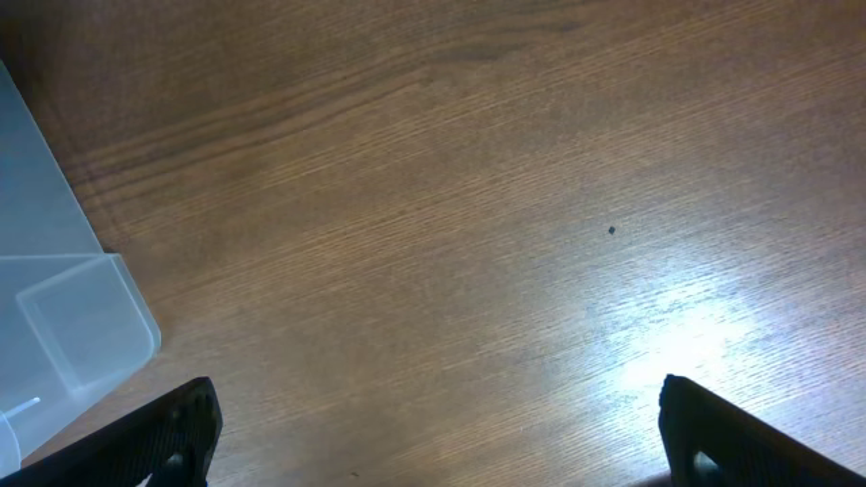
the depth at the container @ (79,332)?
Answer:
28.9 centimetres, roughly.
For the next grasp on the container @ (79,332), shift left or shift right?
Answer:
Left, judging by the image.
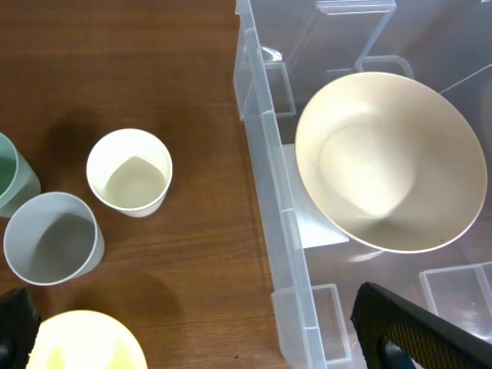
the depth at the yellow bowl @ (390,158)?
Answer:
38.4 centimetres, roughly.
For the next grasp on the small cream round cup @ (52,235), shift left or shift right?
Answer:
Left, judging by the image.
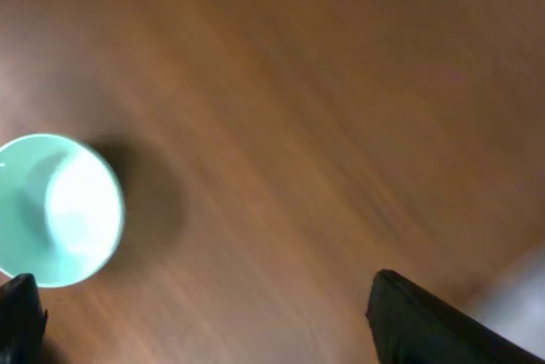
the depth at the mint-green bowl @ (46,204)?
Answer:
37.0 centimetres, roughly.
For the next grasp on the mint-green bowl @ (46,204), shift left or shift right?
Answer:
Left, judging by the image.
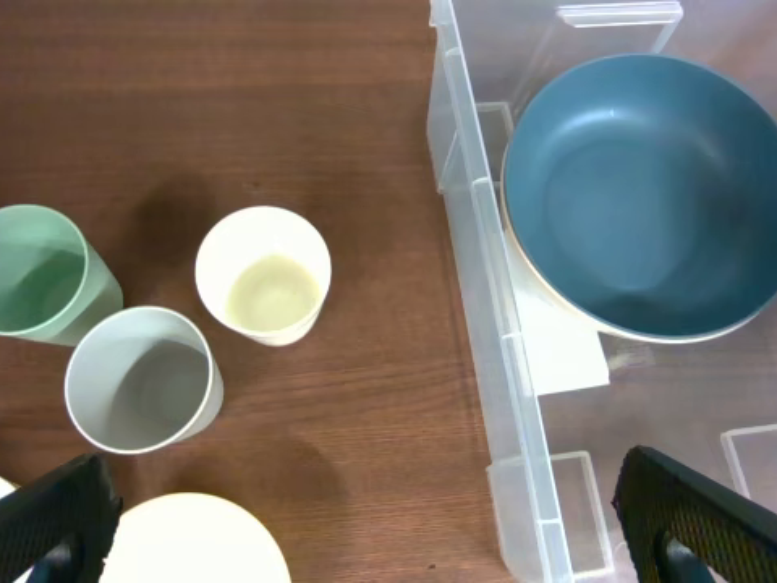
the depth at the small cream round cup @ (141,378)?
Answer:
34.4 centimetres, roughly.
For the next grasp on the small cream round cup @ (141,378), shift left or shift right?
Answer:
Left, judging by the image.
